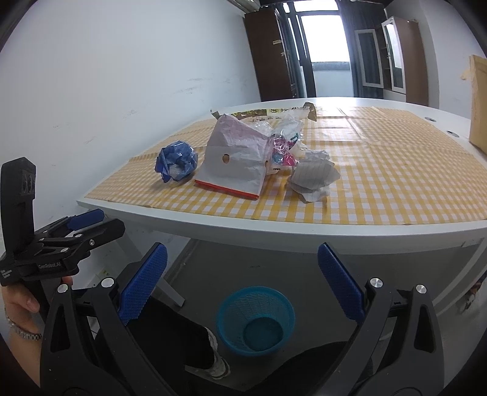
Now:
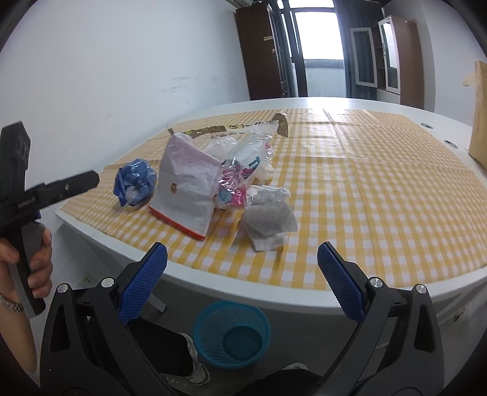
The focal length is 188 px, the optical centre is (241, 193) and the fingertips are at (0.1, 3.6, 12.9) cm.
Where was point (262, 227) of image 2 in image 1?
[309, 183]
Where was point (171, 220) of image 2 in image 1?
[222, 187]
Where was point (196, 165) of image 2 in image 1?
[246, 138]
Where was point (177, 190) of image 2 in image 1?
[230, 159]
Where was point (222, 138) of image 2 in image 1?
[259, 123]
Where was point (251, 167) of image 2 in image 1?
[293, 141]
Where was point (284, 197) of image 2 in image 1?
[325, 157]
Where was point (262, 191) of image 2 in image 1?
[308, 153]
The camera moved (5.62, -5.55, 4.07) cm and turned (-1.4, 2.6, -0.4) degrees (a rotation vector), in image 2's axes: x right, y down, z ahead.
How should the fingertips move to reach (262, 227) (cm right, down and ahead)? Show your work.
In image 1: (309, 183)
Lens distortion: small
With the camera's turn undone = (309, 183) rotated by (1.4, -2.6, 0.4) degrees = (300, 179)
Disparity in y = 179 - 227 = -48 px
Pixels from centre = 179 - 193 = -14 px
Depth = (focal length * move down - pixels from centre * move ahead) / disparity = (188 * (-5.55) - (-14) * 4.07) / (-48) = (-1043.4 - (-56.98)) / (-48) = -986.42 / (-48) = 20.6 cm
Right of the camera = (x - centre x) * depth / focal length = (262 - 241) * 20.6 / 188 = 2.3 cm
Down from the camera = (y - centre y) * depth / focal length = (227 - 193) * 20.6 / 188 = 3.7 cm
Offset = (right, down, depth) - fingertips = (2.3, 3.7, 20.6) - (0.1, 3.6, 12.9) = (2.2, 0.1, 7.7) cm
If I closed now, would that point be between the fingertips? no
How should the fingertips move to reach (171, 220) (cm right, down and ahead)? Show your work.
In image 1: (222, 187)
Lens distortion: too large to triangulate
Depth ≈ 25.1 cm
Right of the camera ≈ -9.9 cm
Down from the camera ≈ 3.9 cm
Offset = (right, down, depth) - fingertips = (-9.9, 3.9, 25.1) - (0.1, 3.6, 12.9) = (-10.0, 0.3, 12.2) cm
If I closed now, would that point be between the fingertips? no
